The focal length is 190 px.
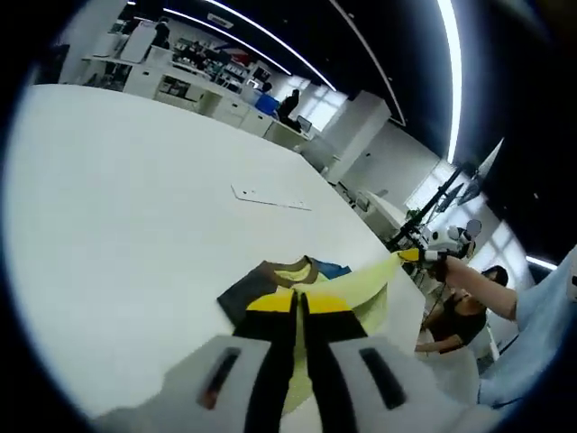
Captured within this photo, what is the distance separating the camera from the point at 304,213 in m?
0.589

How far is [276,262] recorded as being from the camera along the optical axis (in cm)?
34.7

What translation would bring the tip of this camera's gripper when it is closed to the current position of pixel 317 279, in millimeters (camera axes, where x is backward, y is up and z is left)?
(-241, -85, -44)

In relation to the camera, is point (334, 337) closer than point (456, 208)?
Yes

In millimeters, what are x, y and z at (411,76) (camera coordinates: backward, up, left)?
(-2250, 2401, -2027)

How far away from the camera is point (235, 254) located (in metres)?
0.302

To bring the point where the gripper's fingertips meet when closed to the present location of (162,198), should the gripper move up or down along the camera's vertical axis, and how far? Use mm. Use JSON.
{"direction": "up", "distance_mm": 74}

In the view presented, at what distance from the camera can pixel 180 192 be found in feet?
1.053

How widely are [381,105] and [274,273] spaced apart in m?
4.693

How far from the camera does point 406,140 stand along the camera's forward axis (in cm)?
427.7

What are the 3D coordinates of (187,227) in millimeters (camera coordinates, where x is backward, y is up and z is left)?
(-274, -26, 180)

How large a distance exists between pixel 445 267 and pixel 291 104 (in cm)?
460.9

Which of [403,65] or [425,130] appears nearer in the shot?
[403,65]

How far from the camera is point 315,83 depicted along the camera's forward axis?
17.219 feet

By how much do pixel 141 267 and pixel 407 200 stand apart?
5.049 m

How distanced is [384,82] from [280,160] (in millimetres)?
3604

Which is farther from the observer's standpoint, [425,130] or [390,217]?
[425,130]

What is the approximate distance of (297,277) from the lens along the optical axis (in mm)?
336

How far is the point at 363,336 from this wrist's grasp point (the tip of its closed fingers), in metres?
0.070

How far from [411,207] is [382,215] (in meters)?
2.457

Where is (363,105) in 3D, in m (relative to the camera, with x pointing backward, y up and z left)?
(-3.848, 2.565, -1.603)

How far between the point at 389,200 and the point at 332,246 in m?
4.598

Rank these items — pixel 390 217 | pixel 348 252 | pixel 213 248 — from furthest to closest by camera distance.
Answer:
1. pixel 390 217
2. pixel 348 252
3. pixel 213 248

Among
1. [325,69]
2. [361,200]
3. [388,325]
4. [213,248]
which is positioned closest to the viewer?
[213,248]

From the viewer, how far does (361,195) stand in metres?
3.151

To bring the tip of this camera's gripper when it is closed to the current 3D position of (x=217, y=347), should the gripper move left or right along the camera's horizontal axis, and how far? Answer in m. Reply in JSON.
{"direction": "left", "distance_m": 0.025}

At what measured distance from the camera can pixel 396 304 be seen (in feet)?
1.590
